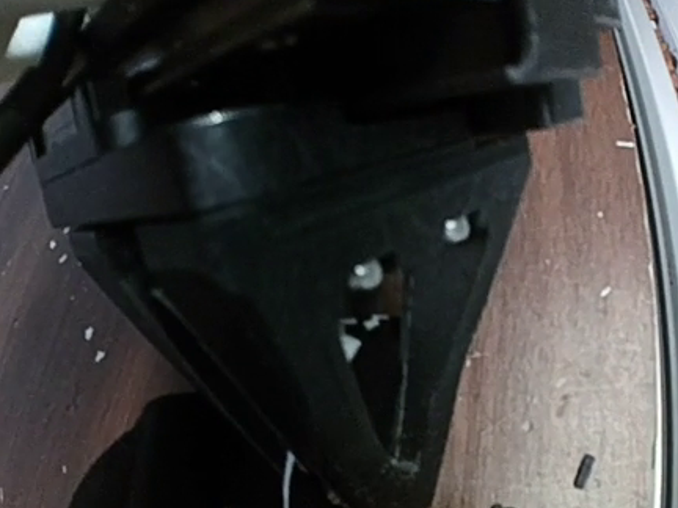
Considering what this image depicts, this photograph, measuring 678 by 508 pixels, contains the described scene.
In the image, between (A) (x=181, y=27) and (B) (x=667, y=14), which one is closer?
(A) (x=181, y=27)

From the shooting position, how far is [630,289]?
0.428ft

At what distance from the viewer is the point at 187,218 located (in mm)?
51

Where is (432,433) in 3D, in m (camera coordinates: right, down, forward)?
(0.017, 0.033, 0.093)

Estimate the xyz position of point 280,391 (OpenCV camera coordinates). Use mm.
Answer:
(-7, 17, 65)

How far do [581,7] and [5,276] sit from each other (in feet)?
0.654

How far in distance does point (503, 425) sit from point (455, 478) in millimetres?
17

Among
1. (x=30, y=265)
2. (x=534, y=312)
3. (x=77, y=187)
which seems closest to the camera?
(x=77, y=187)

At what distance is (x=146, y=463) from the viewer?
4.66 inches

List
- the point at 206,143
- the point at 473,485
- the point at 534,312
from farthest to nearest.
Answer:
1. the point at 534,312
2. the point at 473,485
3. the point at 206,143

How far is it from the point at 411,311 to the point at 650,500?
8.2 centimetres

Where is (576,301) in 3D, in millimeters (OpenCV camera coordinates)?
(64, 13, 132)

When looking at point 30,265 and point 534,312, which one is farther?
point 30,265

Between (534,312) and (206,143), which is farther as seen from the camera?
(534,312)

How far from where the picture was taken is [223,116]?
47mm

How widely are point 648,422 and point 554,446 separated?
26 mm

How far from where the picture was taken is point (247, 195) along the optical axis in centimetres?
4.9

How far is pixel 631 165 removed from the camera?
0.500 ft

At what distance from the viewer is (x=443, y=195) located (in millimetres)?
69

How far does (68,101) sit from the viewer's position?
0.224 ft

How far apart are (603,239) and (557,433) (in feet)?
0.195

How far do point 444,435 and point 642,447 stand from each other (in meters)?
0.056

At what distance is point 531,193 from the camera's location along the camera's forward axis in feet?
0.501
